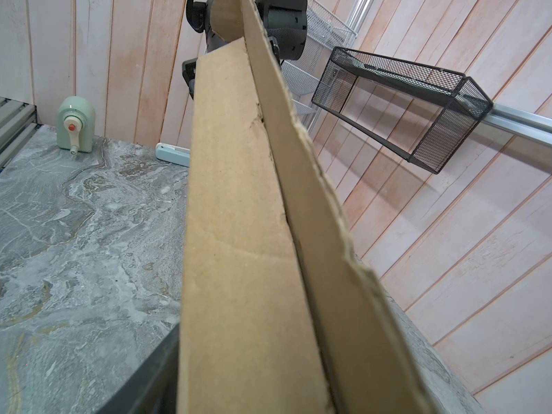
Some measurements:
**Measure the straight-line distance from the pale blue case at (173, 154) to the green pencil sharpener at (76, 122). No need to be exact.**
20 cm

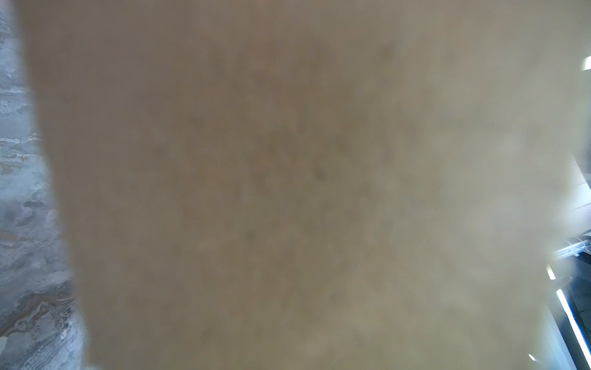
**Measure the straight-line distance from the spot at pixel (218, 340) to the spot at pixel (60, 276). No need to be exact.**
27 cm

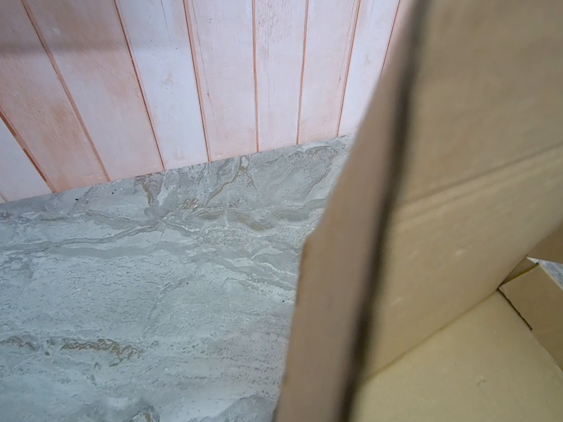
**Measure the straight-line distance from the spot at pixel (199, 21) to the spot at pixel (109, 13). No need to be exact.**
9 cm

